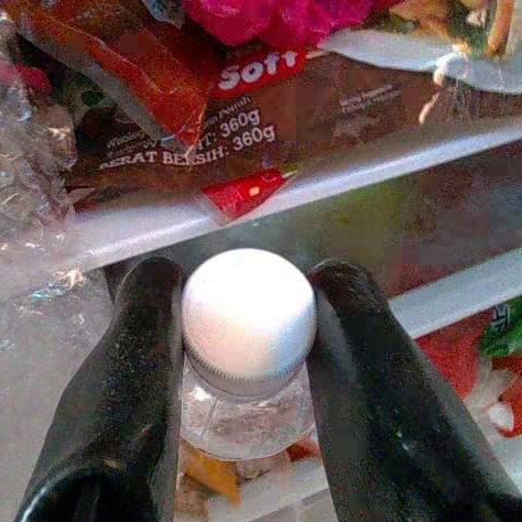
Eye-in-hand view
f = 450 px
[request] how wide the white cap is?
[reply] 1.0 inches
[request] Where along the depth axis is the brown packet @ (285,109), counting from the camera?
[reply] 7.2 inches
[request] Calculate the distance from the white cap @ (248,308) to the brown packet @ (285,109).
[reply] 4.8 inches
